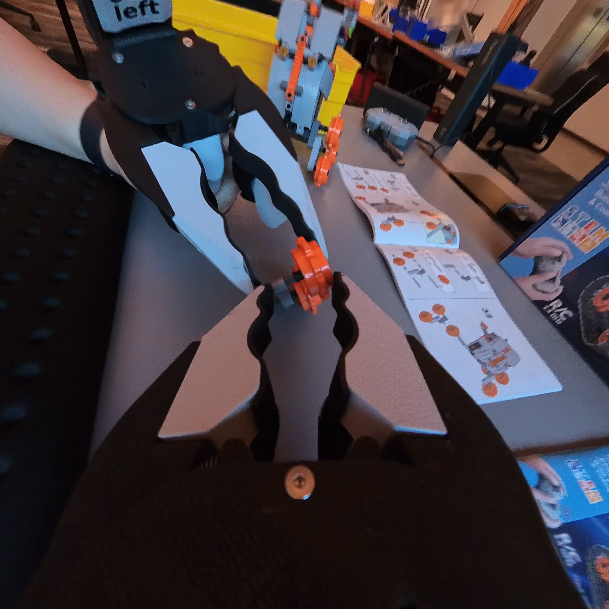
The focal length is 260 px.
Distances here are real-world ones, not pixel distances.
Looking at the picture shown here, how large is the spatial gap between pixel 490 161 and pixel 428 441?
11.277 feet

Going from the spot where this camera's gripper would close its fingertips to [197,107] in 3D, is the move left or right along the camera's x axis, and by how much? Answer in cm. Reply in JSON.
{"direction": "left", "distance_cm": 5.9}

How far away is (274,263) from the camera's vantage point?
242 millimetres

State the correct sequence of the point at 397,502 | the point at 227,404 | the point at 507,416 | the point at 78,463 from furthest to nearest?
the point at 507,416
the point at 78,463
the point at 227,404
the point at 397,502

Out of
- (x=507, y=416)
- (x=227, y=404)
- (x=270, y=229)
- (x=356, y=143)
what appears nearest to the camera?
(x=227, y=404)

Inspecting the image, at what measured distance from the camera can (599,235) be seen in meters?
0.244

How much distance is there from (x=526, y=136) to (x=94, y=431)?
333.7cm

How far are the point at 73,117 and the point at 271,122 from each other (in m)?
0.173

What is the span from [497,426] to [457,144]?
678 millimetres

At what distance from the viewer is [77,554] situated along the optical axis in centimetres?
4.5

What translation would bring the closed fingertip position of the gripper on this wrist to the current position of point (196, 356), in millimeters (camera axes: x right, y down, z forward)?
(-34, 30, -68)

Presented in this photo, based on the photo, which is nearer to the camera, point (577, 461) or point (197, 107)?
point (197, 107)

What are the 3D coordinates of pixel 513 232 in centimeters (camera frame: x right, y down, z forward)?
(32.9, -11.4, 40.2)

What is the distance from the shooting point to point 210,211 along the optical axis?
0.141 meters

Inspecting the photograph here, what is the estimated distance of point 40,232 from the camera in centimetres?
17.9

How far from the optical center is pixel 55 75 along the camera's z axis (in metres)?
0.203

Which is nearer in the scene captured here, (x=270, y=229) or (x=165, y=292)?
(x=165, y=292)

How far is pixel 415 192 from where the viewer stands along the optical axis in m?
0.401

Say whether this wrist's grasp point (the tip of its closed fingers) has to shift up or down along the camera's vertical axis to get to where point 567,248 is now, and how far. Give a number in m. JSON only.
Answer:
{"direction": "up", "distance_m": 0.046}

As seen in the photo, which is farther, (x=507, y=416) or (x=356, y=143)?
(x=356, y=143)

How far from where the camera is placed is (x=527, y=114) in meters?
2.452

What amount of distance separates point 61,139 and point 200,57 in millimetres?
157

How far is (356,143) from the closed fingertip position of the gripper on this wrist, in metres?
0.439

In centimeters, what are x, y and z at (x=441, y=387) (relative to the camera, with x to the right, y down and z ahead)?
(4.0, 2.4, 7.4)

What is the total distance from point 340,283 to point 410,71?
3101 mm

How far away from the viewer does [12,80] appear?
19.5cm

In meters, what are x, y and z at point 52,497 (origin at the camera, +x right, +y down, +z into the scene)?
(-0.107, 0.082, 0.108)
